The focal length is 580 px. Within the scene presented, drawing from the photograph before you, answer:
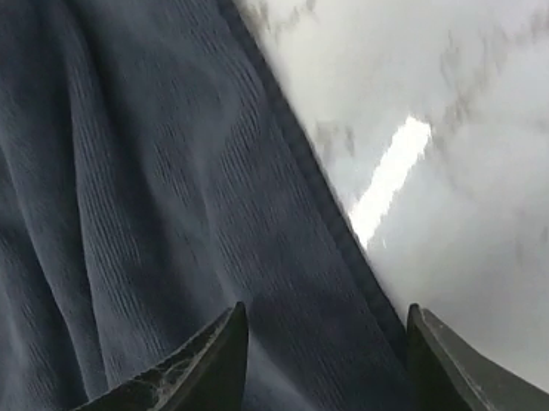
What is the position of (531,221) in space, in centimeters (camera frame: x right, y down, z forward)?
(6.1, 0.4, 13.2)

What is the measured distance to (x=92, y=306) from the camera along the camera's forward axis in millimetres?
199

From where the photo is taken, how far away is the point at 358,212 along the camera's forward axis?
15.4 centimetres

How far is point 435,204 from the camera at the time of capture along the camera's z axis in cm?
14.4

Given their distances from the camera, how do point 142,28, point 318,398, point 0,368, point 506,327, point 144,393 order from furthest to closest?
1. point 0,368
2. point 142,28
3. point 318,398
4. point 506,327
5. point 144,393

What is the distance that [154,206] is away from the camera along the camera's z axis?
7.42 inches

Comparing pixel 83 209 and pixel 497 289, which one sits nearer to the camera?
pixel 497 289

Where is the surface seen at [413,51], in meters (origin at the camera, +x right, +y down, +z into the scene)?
(0.035, -0.038, 0.144)

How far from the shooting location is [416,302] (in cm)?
14.8

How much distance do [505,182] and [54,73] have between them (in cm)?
14.3

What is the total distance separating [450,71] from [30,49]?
13.1 cm

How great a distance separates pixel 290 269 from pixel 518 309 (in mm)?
62

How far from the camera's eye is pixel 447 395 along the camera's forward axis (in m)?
0.091

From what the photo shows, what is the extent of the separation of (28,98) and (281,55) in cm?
8.4

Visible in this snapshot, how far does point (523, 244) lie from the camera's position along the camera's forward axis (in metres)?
0.134

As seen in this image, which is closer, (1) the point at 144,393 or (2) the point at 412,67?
(1) the point at 144,393

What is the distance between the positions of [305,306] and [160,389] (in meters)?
0.073

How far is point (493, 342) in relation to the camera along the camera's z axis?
139 millimetres

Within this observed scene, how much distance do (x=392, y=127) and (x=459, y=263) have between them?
0.039 m

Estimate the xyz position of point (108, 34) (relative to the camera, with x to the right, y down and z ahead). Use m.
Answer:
(-0.052, -0.054, 0.192)

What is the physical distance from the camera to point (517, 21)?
0.131m

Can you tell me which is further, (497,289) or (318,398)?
(318,398)

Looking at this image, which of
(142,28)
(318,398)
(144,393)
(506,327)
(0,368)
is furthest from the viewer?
(0,368)
